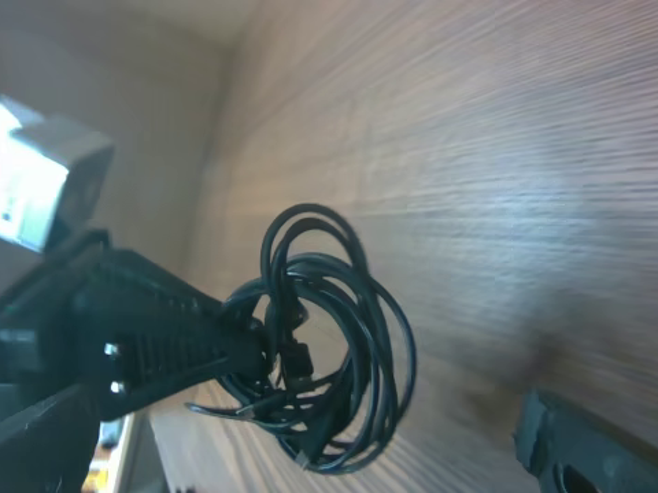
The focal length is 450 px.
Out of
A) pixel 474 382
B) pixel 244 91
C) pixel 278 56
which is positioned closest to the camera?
pixel 474 382

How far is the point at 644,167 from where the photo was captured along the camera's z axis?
161 millimetres

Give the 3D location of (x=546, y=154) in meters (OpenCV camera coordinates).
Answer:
(0.095, -0.041, 0.197)

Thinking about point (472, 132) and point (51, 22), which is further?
point (51, 22)

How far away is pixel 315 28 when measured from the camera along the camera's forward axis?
492mm

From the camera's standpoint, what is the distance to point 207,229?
0.76 meters

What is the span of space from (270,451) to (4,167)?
1.023ft

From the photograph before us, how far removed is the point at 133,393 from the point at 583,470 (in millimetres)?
172

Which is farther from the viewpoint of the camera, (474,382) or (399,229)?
(399,229)

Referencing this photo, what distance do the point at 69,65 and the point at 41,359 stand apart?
33.65 inches

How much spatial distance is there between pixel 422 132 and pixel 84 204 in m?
0.20

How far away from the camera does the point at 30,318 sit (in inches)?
6.06

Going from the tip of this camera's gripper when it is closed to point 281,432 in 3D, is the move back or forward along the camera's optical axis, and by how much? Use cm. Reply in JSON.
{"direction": "forward", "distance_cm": 10.0}

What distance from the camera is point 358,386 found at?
0.17 metres

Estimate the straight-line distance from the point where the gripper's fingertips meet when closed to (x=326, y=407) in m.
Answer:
0.09

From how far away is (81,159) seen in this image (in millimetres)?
151

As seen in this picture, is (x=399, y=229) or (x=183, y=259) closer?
(x=399, y=229)

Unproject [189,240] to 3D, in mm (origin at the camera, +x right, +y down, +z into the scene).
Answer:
(-281, -12, 889)

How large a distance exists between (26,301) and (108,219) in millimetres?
762

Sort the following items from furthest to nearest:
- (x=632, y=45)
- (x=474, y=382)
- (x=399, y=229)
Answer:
(x=399, y=229) > (x=474, y=382) > (x=632, y=45)

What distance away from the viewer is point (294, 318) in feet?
0.64

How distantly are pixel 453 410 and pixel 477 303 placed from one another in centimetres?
5.2

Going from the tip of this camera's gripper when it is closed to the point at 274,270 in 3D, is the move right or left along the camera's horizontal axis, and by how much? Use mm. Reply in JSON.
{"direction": "left", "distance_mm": 20}

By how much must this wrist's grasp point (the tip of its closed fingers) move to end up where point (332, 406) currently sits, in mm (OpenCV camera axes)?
(5, 31, 87)

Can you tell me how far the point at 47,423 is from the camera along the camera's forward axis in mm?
75

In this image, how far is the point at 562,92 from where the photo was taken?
0.643ft

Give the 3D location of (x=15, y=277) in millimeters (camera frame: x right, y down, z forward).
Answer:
(-126, 12, 173)
